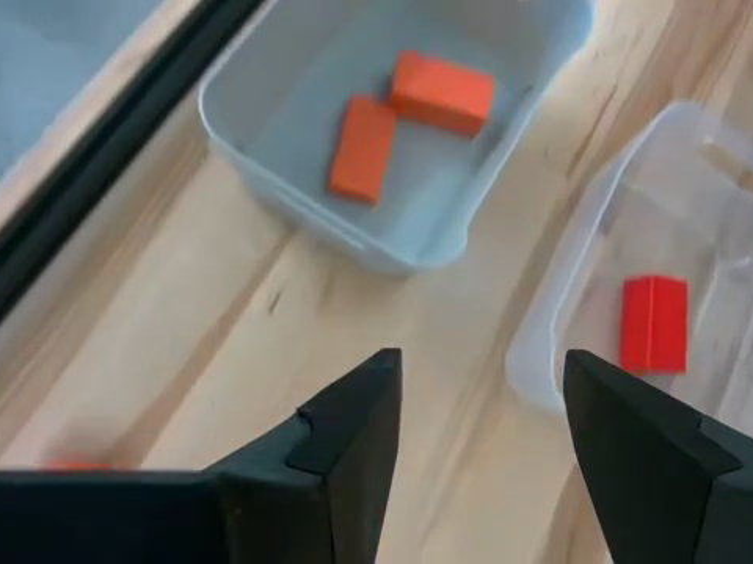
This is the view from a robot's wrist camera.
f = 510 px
The real-world length of the red block @ (653, 315) comes to approximately 6.1 cm.
From the image, the width of the orange block @ (440, 93) is estimated at 3.8 cm.
Measured along its longest side, the orange block @ (440, 93) is about 6.1 cm.
